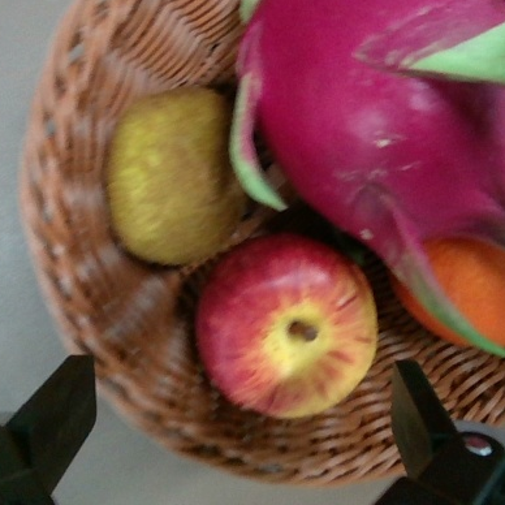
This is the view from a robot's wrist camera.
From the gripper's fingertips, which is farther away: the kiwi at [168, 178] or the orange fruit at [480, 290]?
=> the orange fruit
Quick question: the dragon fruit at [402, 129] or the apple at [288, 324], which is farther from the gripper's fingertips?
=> the dragon fruit
